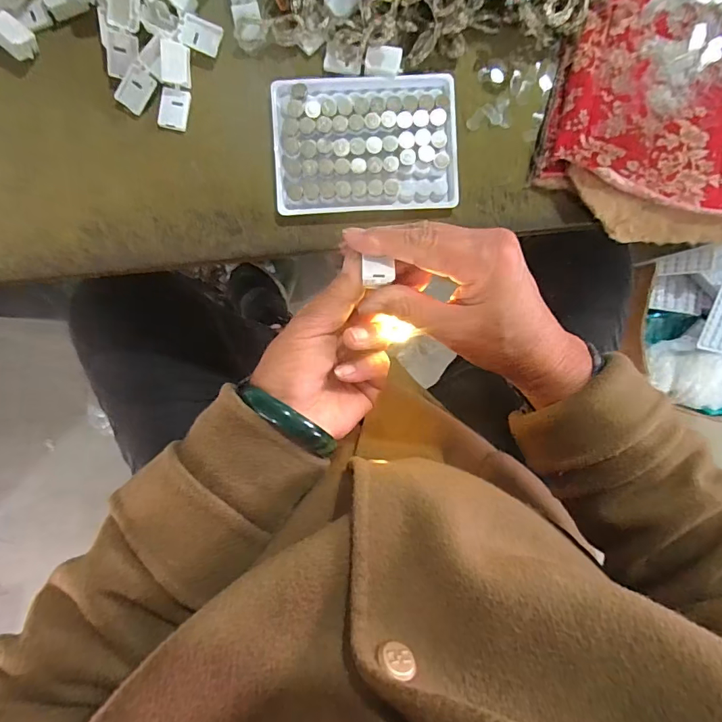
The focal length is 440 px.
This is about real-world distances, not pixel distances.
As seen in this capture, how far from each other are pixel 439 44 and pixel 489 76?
0.042 m

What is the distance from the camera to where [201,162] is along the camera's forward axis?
0.319m

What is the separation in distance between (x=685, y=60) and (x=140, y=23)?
14.71 inches

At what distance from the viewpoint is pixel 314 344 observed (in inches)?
9.97

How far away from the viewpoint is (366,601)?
0.197 metres

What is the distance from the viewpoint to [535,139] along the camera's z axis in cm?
32.1

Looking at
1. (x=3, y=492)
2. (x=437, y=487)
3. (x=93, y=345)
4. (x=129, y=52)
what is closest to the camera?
(x=437, y=487)

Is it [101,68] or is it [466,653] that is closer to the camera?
[466,653]

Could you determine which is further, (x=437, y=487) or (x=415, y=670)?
(x=437, y=487)

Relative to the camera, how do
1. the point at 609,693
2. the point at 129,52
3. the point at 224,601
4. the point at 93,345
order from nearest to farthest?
the point at 609,693, the point at 224,601, the point at 129,52, the point at 93,345

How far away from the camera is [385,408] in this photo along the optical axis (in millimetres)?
382

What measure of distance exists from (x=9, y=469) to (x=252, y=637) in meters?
1.086

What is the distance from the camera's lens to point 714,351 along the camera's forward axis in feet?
2.396

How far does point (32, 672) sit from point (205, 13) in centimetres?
41.5

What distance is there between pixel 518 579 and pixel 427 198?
250 millimetres

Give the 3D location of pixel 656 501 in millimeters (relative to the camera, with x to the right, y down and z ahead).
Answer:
(171, 81, 256)

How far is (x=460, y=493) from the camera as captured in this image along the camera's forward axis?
0.230 metres

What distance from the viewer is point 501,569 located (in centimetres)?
19.3

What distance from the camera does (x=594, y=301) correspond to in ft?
1.312

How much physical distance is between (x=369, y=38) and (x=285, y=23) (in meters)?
0.060

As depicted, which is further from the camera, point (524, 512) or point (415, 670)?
point (524, 512)

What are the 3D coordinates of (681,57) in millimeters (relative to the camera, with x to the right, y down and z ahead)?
(222, -211, 306)

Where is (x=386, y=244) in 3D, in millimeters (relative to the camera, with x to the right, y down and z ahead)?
(14, -64, 244)
